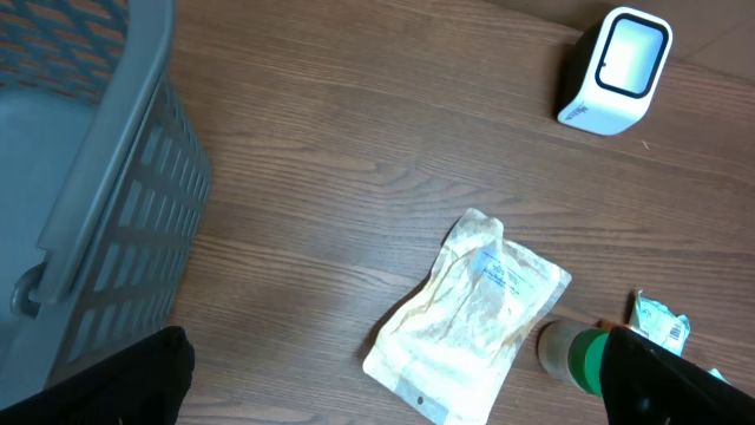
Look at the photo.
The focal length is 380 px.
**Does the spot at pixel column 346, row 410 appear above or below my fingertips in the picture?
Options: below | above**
below

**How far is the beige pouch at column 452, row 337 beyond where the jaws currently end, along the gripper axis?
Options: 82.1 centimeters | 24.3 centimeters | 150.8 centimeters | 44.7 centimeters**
24.3 centimeters

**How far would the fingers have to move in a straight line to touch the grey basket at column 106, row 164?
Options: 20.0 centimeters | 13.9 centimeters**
13.9 centimeters

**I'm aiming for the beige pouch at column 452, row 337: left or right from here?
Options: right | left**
right

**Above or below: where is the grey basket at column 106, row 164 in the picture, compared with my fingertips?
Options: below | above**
above

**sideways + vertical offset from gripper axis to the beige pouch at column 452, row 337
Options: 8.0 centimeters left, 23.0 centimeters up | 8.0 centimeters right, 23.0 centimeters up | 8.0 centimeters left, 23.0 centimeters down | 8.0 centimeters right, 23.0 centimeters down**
8.0 centimeters right, 23.0 centimeters down

